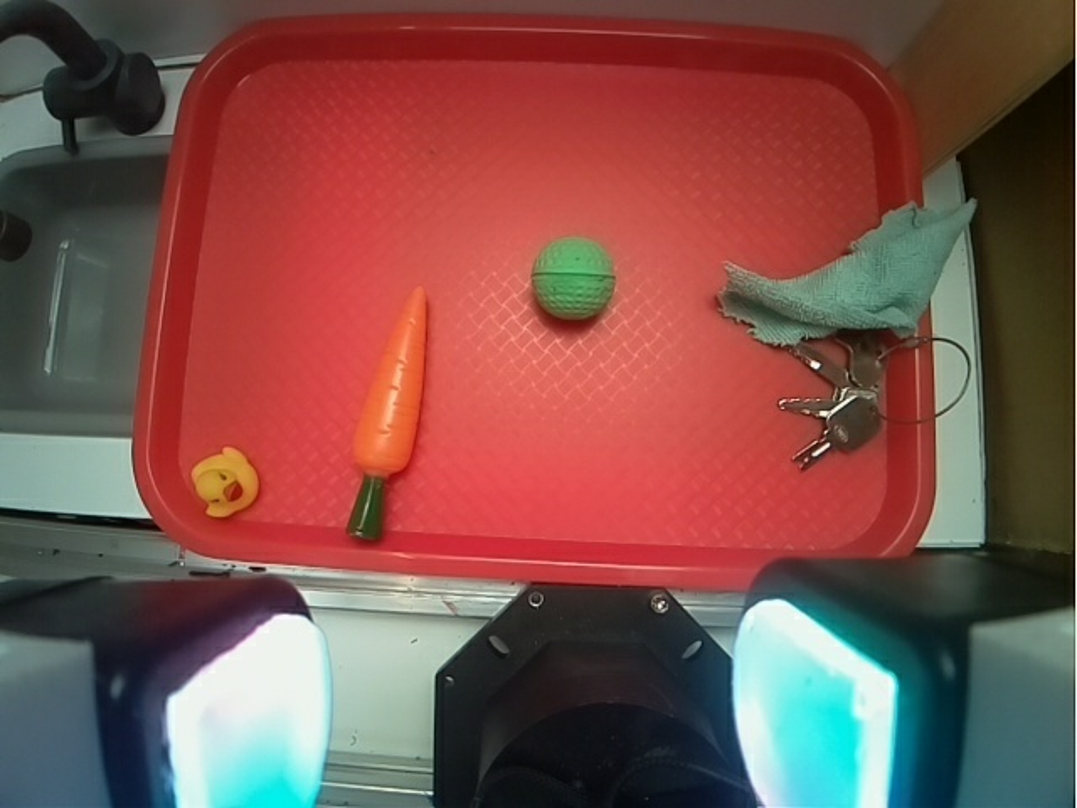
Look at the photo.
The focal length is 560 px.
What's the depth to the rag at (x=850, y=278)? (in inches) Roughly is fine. ~11 in
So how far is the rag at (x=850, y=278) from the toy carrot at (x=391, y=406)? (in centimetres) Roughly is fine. ~24 cm
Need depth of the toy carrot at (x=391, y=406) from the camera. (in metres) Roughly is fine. ~0.28 m
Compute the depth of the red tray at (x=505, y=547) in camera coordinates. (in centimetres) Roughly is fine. ~28 cm
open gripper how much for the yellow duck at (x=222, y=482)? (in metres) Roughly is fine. ~0.03 m
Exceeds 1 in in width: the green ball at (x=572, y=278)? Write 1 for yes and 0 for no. 1
